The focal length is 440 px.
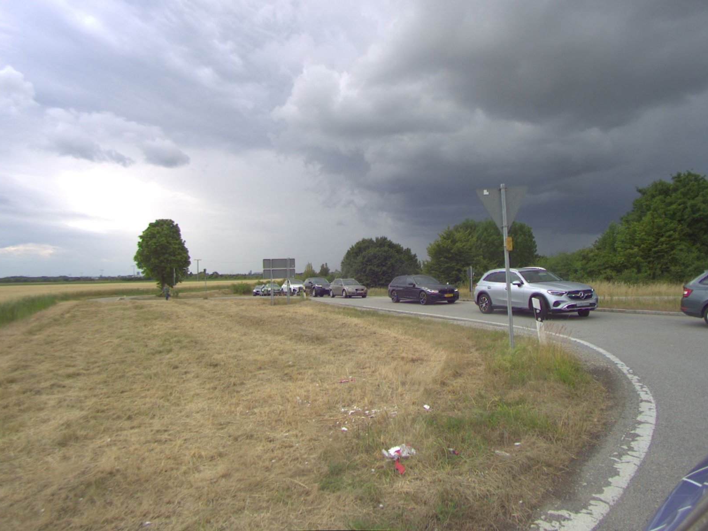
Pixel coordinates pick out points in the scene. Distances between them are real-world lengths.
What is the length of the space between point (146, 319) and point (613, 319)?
55.2 feet

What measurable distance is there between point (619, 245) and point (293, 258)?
2907 centimetres

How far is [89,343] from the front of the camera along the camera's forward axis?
11306 millimetres

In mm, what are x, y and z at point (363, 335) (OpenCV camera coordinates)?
(237, 1753, 11484)

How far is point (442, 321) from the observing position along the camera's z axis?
1336cm

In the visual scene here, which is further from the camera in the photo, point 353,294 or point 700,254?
point 700,254

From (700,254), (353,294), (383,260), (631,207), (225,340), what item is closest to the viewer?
(225,340)

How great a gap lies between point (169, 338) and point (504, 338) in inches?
343

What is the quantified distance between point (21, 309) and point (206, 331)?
14.3 m

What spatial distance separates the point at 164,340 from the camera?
1162 centimetres

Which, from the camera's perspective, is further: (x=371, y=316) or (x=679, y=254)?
(x=679, y=254)

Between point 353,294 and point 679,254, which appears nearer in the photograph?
point 353,294

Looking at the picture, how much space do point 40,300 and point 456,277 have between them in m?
34.6

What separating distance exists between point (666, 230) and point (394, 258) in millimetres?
30714

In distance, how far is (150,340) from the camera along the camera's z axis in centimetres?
1201

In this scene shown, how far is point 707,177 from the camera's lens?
39162 mm

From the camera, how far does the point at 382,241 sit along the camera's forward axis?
70.2 meters

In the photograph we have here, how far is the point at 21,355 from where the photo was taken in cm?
935

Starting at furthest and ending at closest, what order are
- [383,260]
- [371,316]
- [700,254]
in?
[383,260] → [700,254] → [371,316]

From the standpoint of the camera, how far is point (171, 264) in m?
46.6

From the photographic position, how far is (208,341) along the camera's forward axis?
1149 centimetres

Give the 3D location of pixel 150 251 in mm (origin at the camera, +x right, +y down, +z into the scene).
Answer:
(-21301, -1441, 45370)

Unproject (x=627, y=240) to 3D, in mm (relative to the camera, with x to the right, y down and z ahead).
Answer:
(23629, -2135, 38576)
